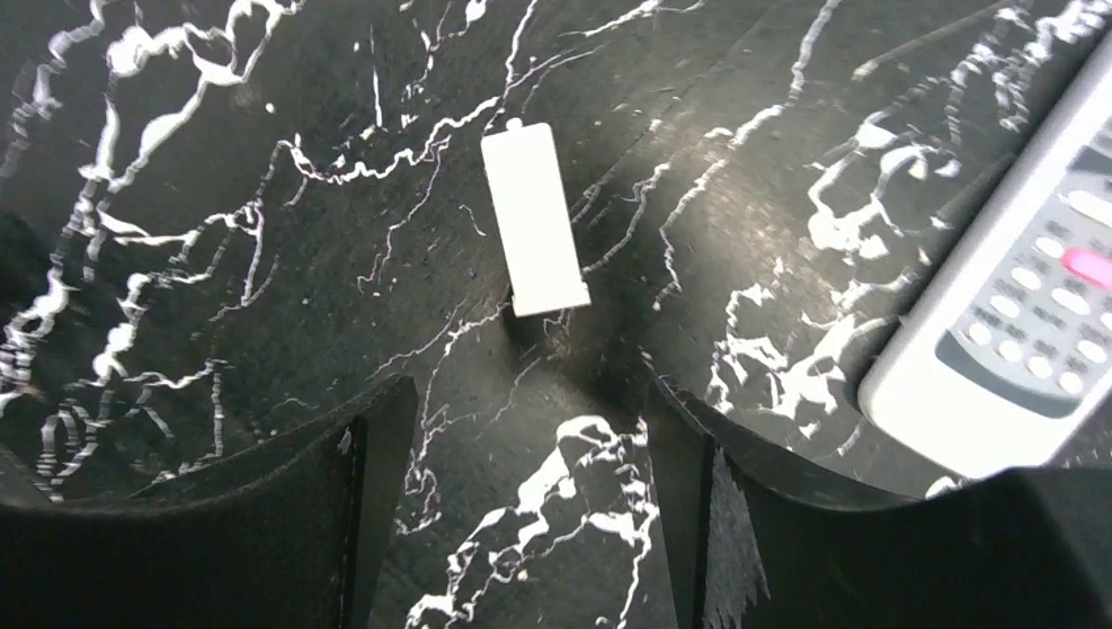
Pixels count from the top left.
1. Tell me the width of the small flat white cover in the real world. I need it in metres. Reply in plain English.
The small flat white cover measures 0.024 metres across.
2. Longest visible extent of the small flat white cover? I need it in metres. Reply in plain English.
Taking its longest dimension, the small flat white cover measures about 0.065 metres.
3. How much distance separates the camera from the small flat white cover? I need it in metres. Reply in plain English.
The small flat white cover sits 0.193 metres from the camera.
